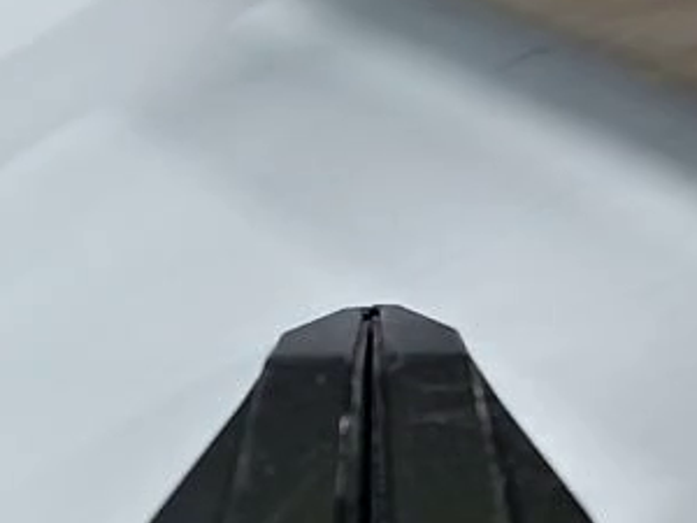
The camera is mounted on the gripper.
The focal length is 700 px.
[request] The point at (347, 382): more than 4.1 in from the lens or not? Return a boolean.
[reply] False
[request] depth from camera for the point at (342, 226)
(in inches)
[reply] 4.9
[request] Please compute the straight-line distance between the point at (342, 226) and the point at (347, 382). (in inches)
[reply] 2.2
